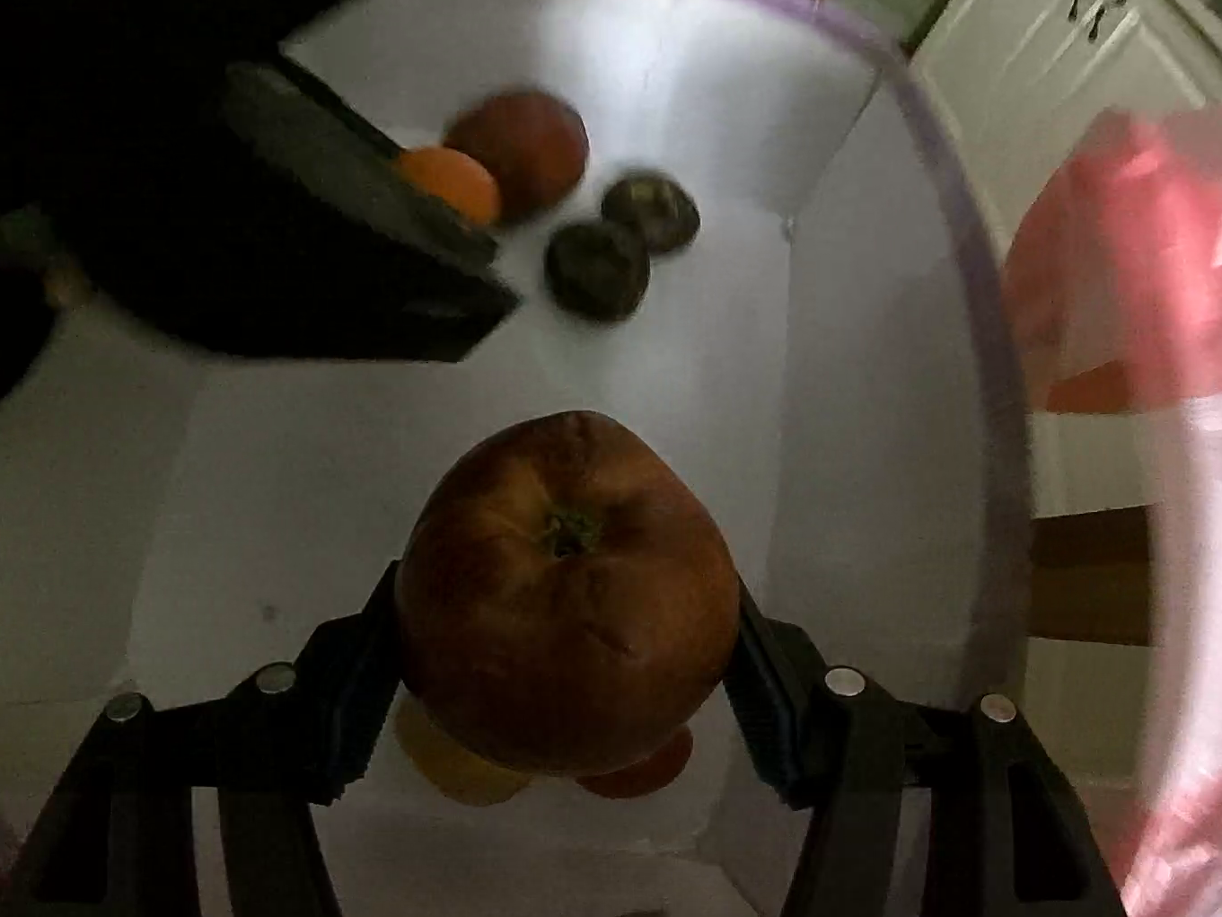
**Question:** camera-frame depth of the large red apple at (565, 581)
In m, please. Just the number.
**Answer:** 0.076

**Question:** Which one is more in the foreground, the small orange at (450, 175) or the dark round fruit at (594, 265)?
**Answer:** small orange

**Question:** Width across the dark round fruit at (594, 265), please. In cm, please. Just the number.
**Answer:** 4.1

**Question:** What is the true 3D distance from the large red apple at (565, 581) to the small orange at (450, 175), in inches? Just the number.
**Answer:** 5.1

